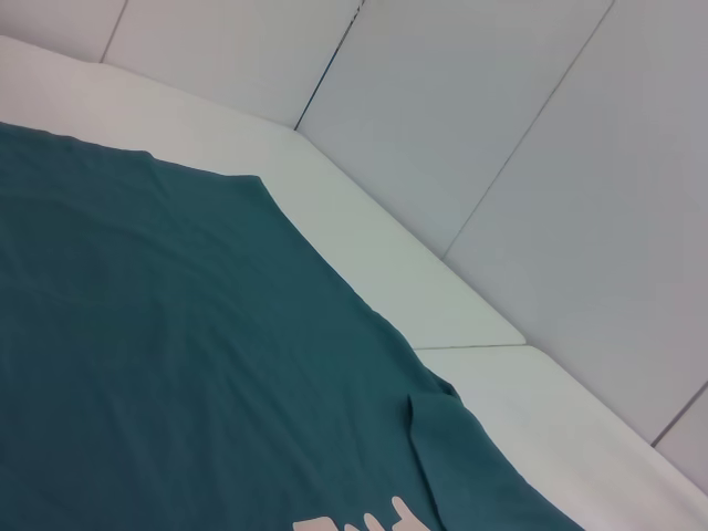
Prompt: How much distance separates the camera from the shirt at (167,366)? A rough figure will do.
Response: Its depth is about 445 millimeters.

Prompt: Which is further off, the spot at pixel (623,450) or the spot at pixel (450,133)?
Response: I think the spot at pixel (450,133).

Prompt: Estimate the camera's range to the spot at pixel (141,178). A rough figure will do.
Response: I'd say 670 millimeters.

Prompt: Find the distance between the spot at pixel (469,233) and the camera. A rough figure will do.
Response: Depth: 1013 millimeters.

